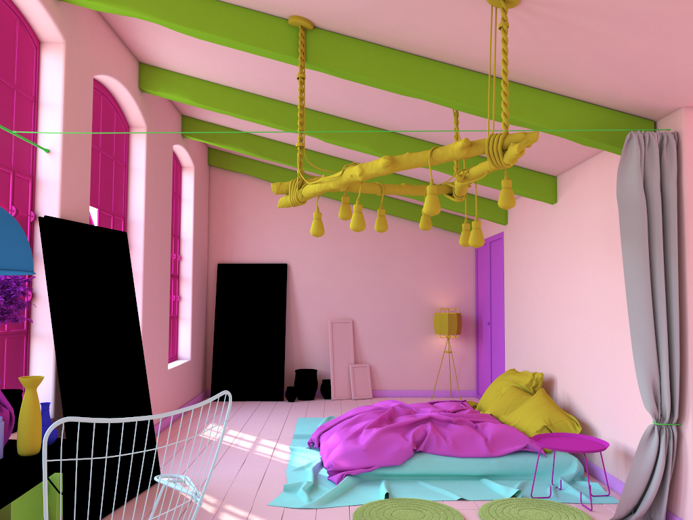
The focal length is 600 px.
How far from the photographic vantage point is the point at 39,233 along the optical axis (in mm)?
4585

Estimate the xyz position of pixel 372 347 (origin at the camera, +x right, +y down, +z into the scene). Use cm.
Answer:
(43, 134, 998)

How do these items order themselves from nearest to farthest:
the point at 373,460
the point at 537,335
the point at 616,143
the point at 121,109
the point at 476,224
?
1. the point at 476,224
2. the point at 616,143
3. the point at 373,460
4. the point at 121,109
5. the point at 537,335

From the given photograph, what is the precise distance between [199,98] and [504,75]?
3.98m

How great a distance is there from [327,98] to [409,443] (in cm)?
338

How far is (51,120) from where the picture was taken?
15.2 feet

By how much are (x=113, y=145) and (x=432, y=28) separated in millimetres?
3807

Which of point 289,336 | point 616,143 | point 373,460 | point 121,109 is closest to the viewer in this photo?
point 616,143

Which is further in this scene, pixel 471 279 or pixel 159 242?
pixel 471 279

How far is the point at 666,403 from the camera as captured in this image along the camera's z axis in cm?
408

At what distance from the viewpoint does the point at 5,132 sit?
4213 millimetres

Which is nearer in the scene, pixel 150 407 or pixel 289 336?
pixel 150 407

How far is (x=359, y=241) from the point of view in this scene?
1007 cm

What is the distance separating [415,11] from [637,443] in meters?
3.65

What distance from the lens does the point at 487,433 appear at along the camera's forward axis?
565 cm

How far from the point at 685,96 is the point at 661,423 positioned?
2.22 m

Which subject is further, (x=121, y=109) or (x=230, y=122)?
(x=230, y=122)

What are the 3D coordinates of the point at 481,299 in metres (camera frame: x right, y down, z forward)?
(2.19, 0.53, 9.75)

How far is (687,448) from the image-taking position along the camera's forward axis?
13.3ft

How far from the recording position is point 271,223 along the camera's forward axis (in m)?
10.1

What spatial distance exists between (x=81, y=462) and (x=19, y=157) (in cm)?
225

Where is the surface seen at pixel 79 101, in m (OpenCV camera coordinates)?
(-2.19, -1.36, 4.92)

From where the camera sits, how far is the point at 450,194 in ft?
15.6
